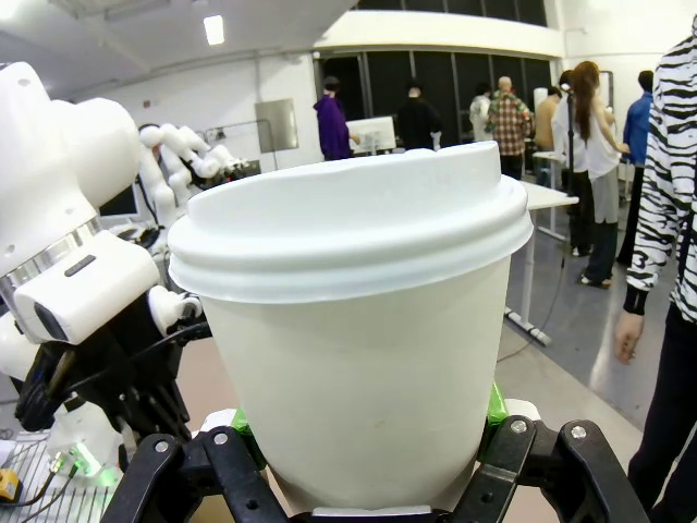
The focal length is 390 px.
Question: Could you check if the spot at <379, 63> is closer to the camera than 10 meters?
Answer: Yep

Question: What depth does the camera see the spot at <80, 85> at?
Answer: ~4.32 meters

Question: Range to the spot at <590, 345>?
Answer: ~2.05 meters

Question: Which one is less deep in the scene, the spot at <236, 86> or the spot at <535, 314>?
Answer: The spot at <535, 314>

